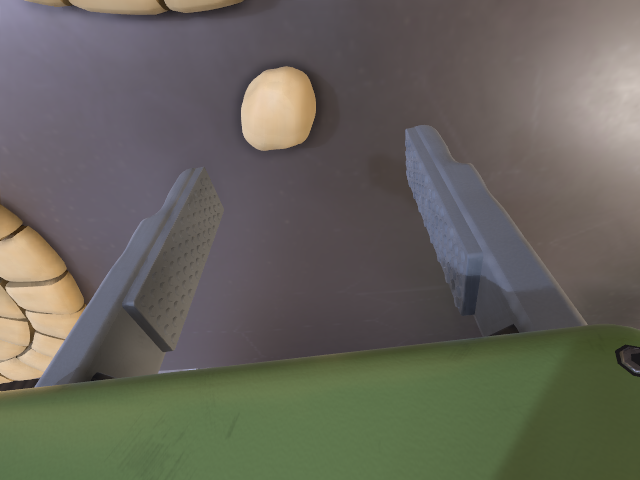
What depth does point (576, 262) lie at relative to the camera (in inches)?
11.88

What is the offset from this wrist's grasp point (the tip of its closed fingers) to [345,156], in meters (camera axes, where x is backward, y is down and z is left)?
(-0.090, -0.026, -0.022)

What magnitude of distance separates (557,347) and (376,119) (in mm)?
196

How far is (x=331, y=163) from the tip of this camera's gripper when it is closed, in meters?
0.097

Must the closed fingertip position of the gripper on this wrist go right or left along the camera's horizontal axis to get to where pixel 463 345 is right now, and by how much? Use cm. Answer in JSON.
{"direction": "right", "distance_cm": 2.5}

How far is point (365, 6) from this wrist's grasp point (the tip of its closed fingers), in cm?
10.2

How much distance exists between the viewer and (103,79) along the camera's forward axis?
20.0 cm

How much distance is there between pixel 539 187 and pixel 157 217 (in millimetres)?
257

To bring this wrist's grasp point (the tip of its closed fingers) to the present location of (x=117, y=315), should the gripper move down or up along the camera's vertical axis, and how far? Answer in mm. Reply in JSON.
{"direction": "down", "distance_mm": 48}

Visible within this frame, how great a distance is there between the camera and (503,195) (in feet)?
0.838

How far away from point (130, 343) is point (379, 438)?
0.234 feet

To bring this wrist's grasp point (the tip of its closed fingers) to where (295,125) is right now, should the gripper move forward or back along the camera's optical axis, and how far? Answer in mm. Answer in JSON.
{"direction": "forward", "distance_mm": 51}

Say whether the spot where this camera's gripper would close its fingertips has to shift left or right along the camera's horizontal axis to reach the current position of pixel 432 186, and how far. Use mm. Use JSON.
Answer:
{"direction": "right", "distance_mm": 37}

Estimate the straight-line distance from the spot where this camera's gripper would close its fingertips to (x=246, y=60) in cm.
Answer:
9.5

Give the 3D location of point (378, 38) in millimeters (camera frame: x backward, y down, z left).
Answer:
(-188, -110, -32)

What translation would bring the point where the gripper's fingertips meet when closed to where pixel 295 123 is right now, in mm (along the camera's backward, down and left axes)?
(-50, -35, 9)

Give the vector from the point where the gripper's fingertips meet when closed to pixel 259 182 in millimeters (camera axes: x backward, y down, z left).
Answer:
(-103, -11, 38)

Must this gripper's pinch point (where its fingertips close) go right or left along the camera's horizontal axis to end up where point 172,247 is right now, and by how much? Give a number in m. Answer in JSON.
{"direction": "left", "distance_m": 0.040}

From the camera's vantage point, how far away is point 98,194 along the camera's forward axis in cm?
25.0

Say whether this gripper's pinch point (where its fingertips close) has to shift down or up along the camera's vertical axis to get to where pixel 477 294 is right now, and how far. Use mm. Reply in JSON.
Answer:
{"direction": "down", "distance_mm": 43}
